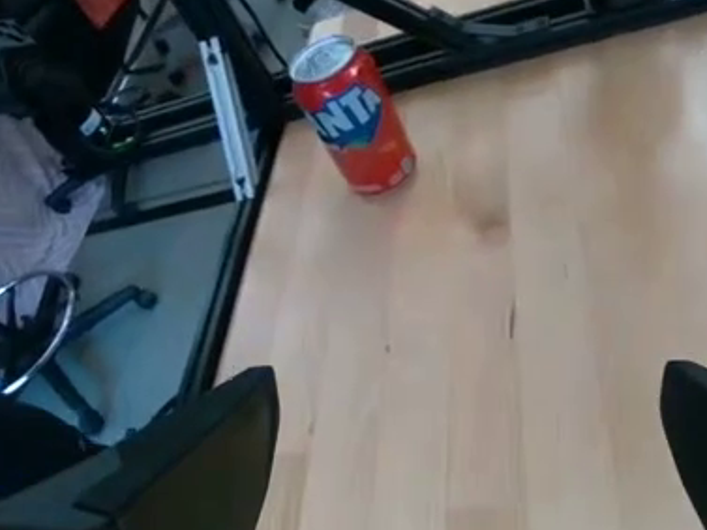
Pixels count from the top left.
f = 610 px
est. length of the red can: 0.122 meters
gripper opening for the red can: 0.060 meters
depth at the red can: 0.436 meters
